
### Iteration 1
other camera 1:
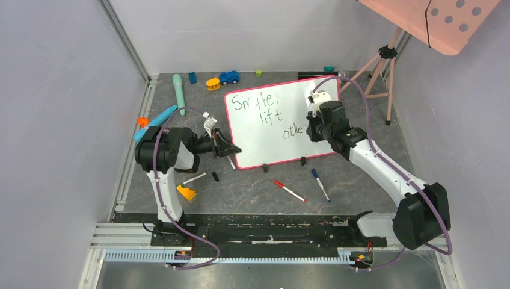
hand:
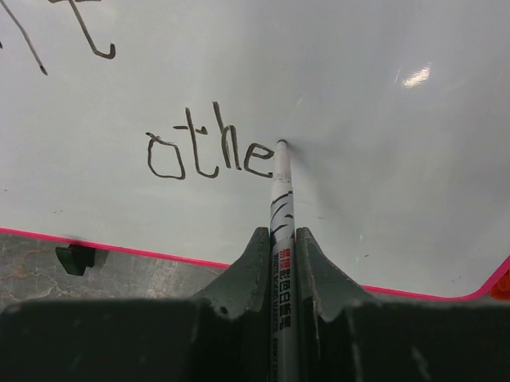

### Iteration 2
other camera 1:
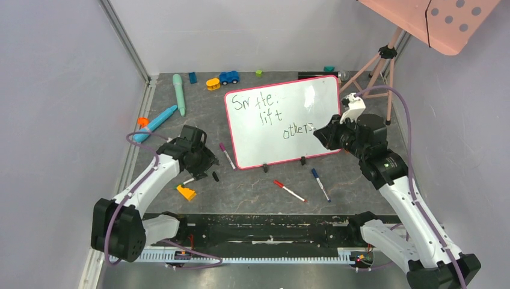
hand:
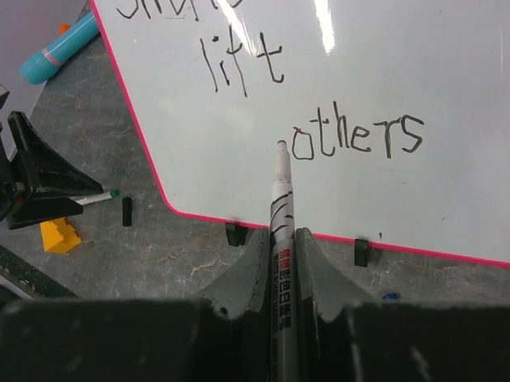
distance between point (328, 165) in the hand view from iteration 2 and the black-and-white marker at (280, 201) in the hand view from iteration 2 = 0.19 meters
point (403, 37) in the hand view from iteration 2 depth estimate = 0.24 meters
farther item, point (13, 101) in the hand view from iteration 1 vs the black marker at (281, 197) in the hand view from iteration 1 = Point (13, 101) in the hand view from iteration 1
